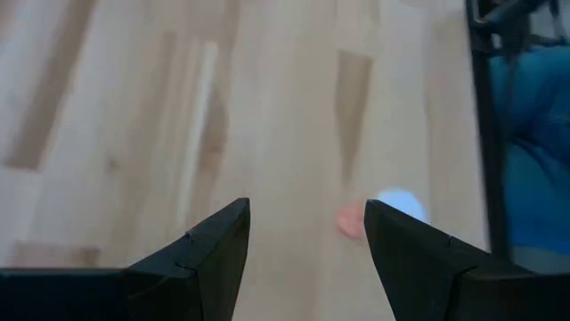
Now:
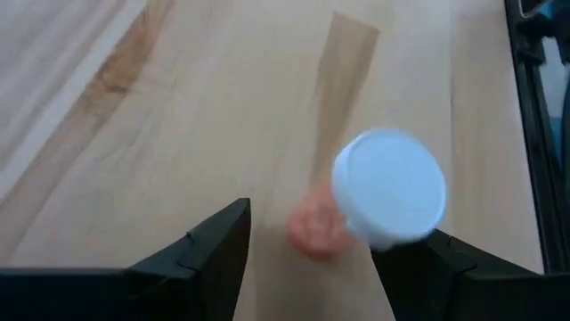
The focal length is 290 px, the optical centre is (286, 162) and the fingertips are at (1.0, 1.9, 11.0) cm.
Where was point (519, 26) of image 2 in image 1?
[476, 28]
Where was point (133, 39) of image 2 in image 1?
[213, 111]
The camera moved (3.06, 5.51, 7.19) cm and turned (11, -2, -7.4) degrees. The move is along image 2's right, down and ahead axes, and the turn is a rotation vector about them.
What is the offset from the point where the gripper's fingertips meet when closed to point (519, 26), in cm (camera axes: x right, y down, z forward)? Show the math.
Same point in image 1: (476, 28)
Lens distortion: small
Without the rotation = (476, 28) rotated by (-11, 2, 7.4) degrees = (491, 113)
Disparity in y = 113 − 26 = 87 px
Pixels from centre = 113 − 162 = -49 px
Depth = (focal length × move down − pixels from centre × move ahead) / disparity = (290 × 5.51 − (-49) × 7.19) / 87 = (1597.9 − (-352.31)) / 87 = 1950.21 / 87 = 22.4 cm
Right of the camera ≈ 18.3 cm
Down from the camera ≈ -10.7 cm
Offset = (right, down, depth) − fingertips = (18.3, -10.7, 22.4) − (1.0, 1.9, 11.0) = (17.3, -12.6, 11.4) cm
Between the fingers? no
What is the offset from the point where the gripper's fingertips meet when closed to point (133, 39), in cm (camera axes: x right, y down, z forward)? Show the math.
Same point in image 1: (213, 111)
Lens distortion: small
Without the rotation = (213, 111) rotated by (-11, 2, 7.4) degrees = (228, 159)
Disparity in y = 159 − 39 = 120 px
Pixels from centre = 159 − 162 = -3 px
Depth = (focal length × move down − pixels from centre × move ahead) / disparity = (290 × 5.51 − (-3) × 7.19) / 120 = (1597.9 − (-21.57)) / 120 = 1619.47 / 120 = 13.5 cm
Right of the camera ≈ -7.3 cm
Down from the camera ≈ -5.8 cm
Offset = (right, down, depth) − fingertips = (-7.3, -5.8, 13.5) − (1.0, 1.9, 11.0) = (-8.3, -7.7, 2.5) cm
Between the fingers? no
